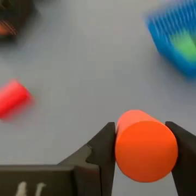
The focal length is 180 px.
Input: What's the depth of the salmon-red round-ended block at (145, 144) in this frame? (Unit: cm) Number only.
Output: 7.3
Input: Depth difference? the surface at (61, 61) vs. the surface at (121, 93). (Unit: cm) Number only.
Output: 8.7
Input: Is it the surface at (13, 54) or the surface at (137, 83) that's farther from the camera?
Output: surface at (13, 54)
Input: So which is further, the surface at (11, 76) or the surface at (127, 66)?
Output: surface at (11, 76)
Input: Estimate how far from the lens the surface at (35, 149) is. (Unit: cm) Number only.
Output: 26.3
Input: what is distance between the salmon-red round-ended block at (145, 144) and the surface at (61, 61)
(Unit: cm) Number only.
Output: 30.3
